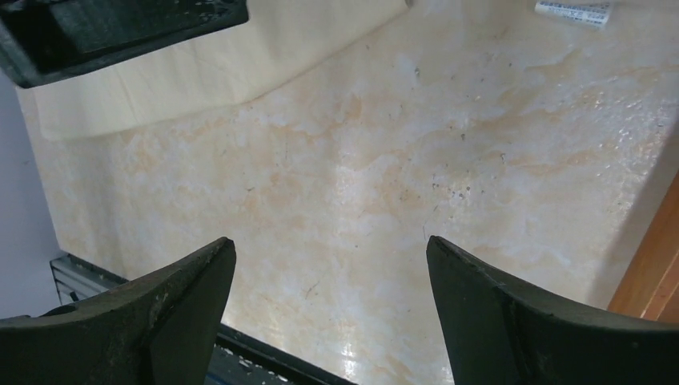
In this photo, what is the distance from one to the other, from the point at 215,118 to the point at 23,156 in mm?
571

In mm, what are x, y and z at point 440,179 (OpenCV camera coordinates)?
(75, -12, 259)

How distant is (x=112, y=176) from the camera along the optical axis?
1.668 feet

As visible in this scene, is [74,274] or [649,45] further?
[74,274]

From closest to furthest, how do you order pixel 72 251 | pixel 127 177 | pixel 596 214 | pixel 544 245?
pixel 596 214 → pixel 544 245 → pixel 127 177 → pixel 72 251

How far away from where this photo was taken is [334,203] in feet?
1.031

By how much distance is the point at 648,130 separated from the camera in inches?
7.53

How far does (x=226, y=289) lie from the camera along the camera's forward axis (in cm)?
13.4

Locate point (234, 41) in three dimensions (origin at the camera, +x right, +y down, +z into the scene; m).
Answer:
(-0.100, -0.145, 0.325)

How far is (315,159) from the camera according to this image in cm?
31.3

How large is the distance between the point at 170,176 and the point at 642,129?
45.2 centimetres

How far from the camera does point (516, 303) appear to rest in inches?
3.10

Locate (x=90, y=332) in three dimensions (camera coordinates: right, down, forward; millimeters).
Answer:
(-44, 24, 61)

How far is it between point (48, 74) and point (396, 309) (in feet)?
0.927

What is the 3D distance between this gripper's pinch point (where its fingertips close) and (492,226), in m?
0.151

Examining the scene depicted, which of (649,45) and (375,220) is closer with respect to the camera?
(649,45)

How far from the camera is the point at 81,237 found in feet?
2.046

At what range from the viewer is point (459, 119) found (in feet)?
0.792

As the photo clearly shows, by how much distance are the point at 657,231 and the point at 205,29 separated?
0.250 meters

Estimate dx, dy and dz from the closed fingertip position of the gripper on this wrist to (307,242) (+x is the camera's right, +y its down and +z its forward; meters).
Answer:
(-0.028, 0.027, 0.193)

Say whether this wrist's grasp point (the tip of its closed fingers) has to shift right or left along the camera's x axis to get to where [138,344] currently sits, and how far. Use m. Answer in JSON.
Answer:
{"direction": "left", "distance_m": 0.041}

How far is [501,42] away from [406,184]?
0.379 feet

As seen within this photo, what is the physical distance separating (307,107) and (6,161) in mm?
694

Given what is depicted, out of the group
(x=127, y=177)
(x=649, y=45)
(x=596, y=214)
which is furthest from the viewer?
(x=127, y=177)

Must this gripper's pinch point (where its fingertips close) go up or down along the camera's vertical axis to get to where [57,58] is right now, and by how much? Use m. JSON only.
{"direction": "up", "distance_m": 0.072}

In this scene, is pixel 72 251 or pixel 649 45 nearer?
pixel 649 45

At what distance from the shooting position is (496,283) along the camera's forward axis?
0.305ft
